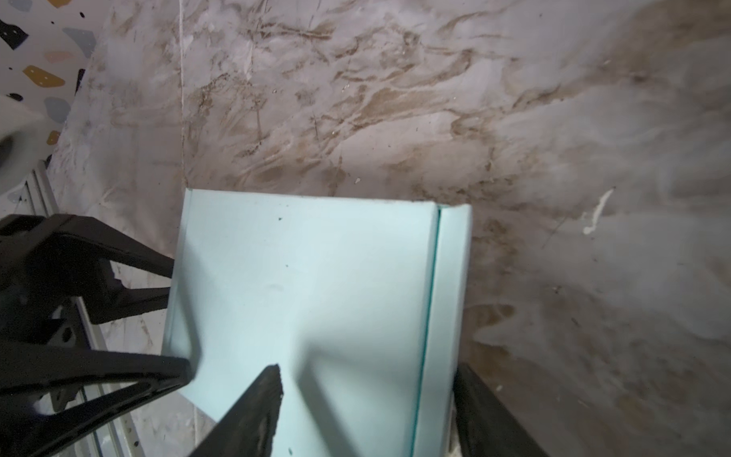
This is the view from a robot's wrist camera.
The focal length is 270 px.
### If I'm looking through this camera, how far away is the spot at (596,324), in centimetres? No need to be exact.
The spot at (596,324) sits about 10 cm away.

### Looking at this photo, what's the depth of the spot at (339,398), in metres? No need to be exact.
Its depth is about 0.09 m.

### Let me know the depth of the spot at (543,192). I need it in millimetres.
I'd estimate 114 mm.

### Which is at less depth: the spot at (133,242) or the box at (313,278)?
The box at (313,278) is closest.

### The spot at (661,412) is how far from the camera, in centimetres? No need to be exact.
Close to 9 cm.

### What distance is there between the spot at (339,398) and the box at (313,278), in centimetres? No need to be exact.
That's roughly 4 cm.

